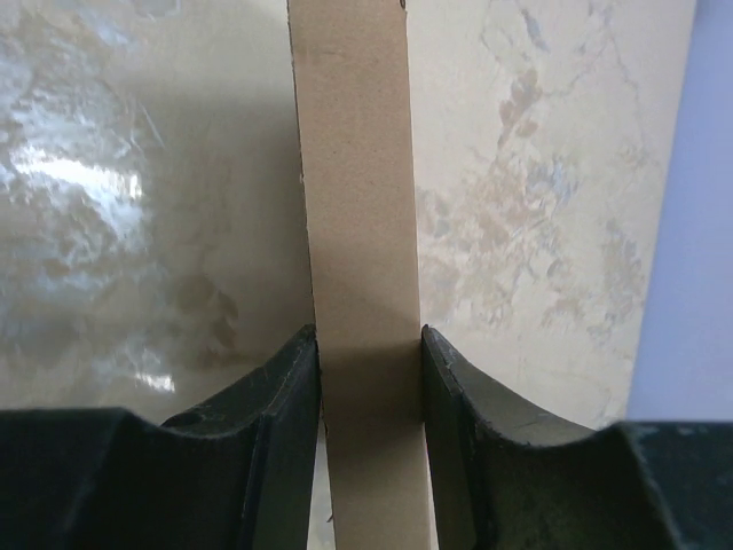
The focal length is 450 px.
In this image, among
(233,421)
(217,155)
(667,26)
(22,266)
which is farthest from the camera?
(667,26)

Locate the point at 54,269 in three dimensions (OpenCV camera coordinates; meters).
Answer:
(-0.125, -0.005, 0.174)

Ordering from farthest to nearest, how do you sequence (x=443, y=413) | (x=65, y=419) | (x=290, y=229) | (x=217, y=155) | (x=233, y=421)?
(x=290, y=229)
(x=217, y=155)
(x=443, y=413)
(x=233, y=421)
(x=65, y=419)

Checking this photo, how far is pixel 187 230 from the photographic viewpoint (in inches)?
7.97

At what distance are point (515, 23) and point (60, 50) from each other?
11.40 inches

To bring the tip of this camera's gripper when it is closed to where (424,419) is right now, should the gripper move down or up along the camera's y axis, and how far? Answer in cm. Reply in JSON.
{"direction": "down", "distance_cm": 2.5}

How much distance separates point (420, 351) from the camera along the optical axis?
135 millimetres

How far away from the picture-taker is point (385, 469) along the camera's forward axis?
0.139 m

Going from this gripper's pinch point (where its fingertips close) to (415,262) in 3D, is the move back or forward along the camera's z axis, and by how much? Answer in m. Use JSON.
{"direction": "back", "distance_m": 0.018}

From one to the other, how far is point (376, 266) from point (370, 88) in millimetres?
48

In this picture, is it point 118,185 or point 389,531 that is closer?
point 389,531

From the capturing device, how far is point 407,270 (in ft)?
0.428

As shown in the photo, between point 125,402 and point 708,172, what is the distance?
0.634m

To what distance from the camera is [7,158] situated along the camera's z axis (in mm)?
162

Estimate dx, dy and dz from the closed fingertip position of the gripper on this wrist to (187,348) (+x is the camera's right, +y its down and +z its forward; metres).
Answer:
(-0.086, 0.013, 0.058)

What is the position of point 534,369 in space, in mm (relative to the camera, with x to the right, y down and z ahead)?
(136, 75, 387)

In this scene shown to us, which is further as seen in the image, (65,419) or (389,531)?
(389,531)

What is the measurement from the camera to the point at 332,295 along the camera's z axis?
0.127 meters

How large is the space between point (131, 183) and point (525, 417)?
0.594ft

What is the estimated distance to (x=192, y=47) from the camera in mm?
196

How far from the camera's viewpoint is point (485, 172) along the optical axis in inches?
12.62

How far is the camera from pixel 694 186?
54.0cm

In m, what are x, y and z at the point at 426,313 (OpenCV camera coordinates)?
(0.034, 0.021, 0.300)

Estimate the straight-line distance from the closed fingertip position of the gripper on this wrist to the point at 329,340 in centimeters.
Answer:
2.4

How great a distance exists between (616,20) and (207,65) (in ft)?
1.286

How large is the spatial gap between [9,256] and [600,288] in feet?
1.489
